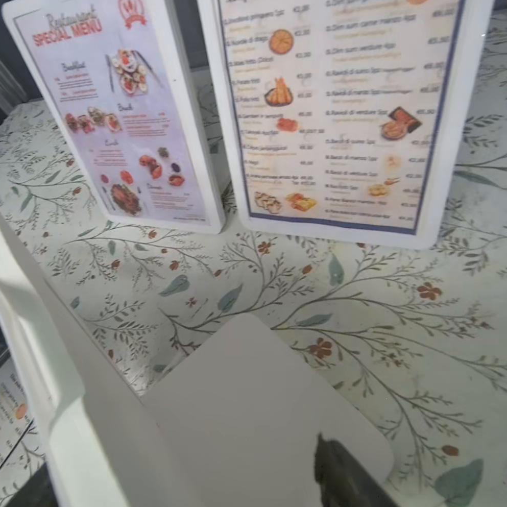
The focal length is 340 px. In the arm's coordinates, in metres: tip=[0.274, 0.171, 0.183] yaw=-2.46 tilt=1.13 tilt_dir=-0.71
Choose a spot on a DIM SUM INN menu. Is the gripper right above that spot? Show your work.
DIM SUM INN menu: pixel (338, 40)
Spot straight below the gripper: (296, 502)
Error right in the picture ≈ 0.080 m
Error up in the picture ≈ 0.220 m
Picture right, in the arm's axes = (cos(yaw), sin(yaw)) = (cos(-2.46), sin(-2.46)) = (-0.777, -0.630)
Picture up, in the arm's axes = (-sin(yaw), cos(yaw)) = (0.630, -0.777)
Move = error right * picture right + error up * picture up = 0.080 * (-0.777, -0.630) + 0.220 * (0.630, -0.777) = (0.076, -0.221) m
Goal = tip + move = (0.274, 0.171) + (0.076, -0.221) = (0.350, -0.050) m
Distance to move = sqrt(0.076^2 + (-0.221)^2) = 0.234 m
Lined up (within 0.02 m)? 0.234 >= 0.02, so no
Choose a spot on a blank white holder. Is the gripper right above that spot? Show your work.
Blank white holder: pixel (212, 416)
Spot straight below the gripper: (296, 502)
Error right in the picture ≈ -0.056 m
Error up in the picture ≈ 0.052 m
Picture right, in the arm's axes = (cos(yaw), sin(yaw)) = (cos(-2.46), sin(-2.46)) = (-0.777, -0.630)
Picture up, in the arm's axes = (-sin(yaw), cos(yaw)) = (0.630, -0.777)
Move = error right * picture right + error up * picture up = -0.056 * (-0.777, -0.630) + 0.052 * (0.630, -0.777) = (0.076, -0.005) m
Goal = tip + move = (0.274, 0.171) + (0.076, -0.005) = (0.350, 0.166) m
Distance to move = sqrt(0.076^2 + (-0.005)^2) = 0.076 m
Lined up (within 0.02 m)? 0.076 >= 0.02, so no
